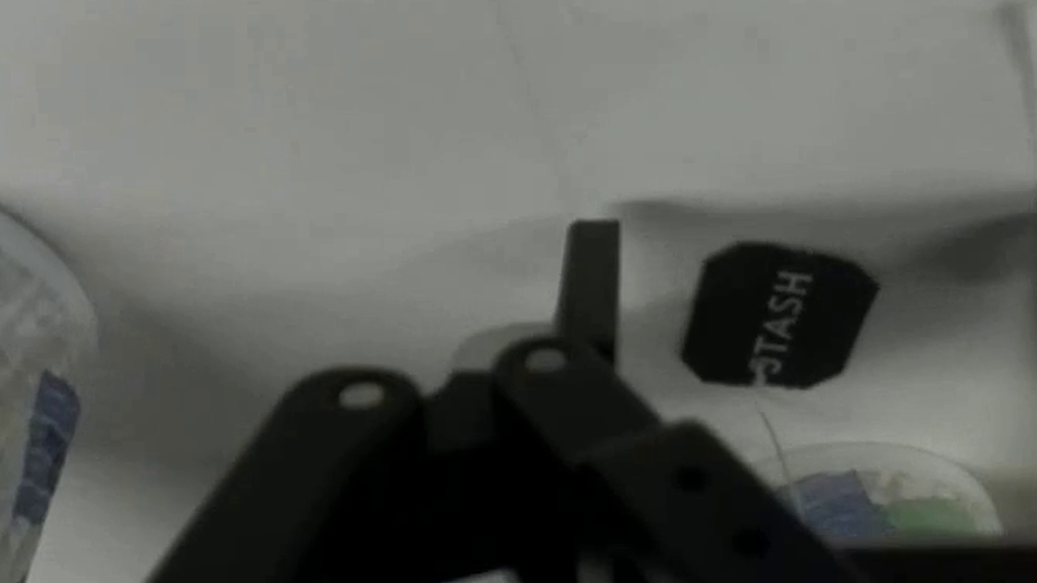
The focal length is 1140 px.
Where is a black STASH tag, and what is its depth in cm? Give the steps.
Pixel: (781, 299)
Edges: (693, 304), (857, 335)
Apparent span = sqrt((857 - 693)^2 + (335 - 304)^2) = 167 px
Real span: about 2.9 cm
Depth = focal length * real span / apparent span = 1140 * 2.9 / 167 = 19.8 cm
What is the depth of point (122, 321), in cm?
19.2
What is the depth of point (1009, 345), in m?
0.19
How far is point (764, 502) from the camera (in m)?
0.09
